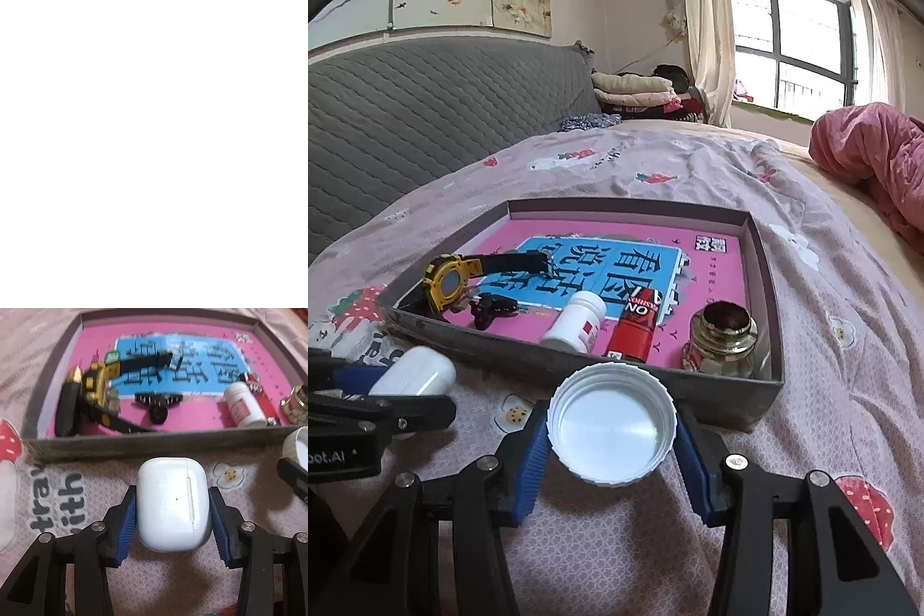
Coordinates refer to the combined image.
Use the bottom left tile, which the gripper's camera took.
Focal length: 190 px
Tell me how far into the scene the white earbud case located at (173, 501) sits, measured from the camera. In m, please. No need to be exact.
0.10
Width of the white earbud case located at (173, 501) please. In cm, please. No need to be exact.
4
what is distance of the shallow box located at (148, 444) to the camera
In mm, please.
131
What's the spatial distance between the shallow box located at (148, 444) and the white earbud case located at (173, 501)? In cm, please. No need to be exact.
5
